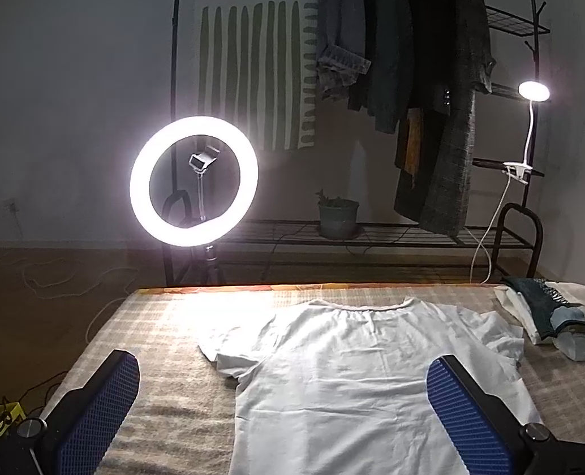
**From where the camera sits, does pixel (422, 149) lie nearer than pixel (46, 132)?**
Yes

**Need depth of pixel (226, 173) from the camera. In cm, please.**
66.5 centimeters

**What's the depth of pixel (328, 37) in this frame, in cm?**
82.1 centimeters

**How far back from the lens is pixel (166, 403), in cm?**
38.9 centimeters

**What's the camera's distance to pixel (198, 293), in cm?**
67.2 centimeters

